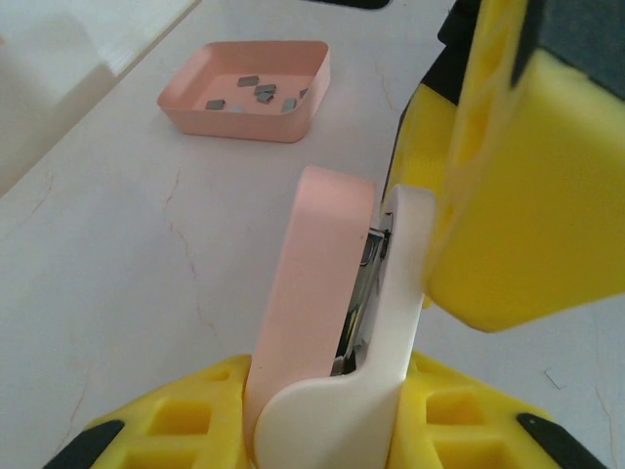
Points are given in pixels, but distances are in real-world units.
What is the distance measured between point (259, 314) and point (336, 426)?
242mm

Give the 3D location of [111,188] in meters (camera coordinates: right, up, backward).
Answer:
(-0.229, 0.052, -0.434)

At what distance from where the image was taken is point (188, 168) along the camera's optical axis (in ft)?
1.40

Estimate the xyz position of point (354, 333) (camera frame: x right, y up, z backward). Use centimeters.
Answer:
(0.8, -2.0, -7.8)

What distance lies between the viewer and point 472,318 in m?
0.06

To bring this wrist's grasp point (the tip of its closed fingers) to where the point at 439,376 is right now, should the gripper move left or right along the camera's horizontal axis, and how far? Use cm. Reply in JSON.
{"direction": "right", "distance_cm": 2.3}

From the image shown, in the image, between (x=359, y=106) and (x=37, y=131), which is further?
(x=37, y=131)

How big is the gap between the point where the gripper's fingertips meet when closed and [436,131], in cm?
7.7

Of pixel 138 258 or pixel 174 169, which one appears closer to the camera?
pixel 138 258

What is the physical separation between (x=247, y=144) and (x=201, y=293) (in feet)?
0.60

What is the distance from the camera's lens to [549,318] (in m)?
0.26

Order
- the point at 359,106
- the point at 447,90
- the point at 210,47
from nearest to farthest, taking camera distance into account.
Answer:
1. the point at 447,90
2. the point at 359,106
3. the point at 210,47

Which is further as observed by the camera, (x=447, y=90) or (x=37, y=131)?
(x=37, y=131)

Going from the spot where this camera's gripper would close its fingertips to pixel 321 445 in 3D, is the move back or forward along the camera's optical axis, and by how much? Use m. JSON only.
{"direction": "back", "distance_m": 0.023}

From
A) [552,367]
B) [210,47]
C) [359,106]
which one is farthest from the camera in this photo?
[210,47]

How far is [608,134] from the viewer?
4.2cm

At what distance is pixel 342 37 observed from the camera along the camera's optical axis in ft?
1.70

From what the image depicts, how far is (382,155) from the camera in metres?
0.38

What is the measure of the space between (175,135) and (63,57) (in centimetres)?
21.5

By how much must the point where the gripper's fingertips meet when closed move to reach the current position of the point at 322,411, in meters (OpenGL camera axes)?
(0.000, 0.002, 0.023)

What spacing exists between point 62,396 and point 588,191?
36.8 centimetres

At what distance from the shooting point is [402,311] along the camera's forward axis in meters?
0.07

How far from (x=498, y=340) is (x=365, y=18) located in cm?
46.8

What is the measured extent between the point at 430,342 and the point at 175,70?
20.25 inches

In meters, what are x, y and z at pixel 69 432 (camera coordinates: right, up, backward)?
(-0.181, -0.147, -0.282)

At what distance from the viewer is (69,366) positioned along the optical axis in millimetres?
313

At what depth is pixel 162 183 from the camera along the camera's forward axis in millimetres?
421
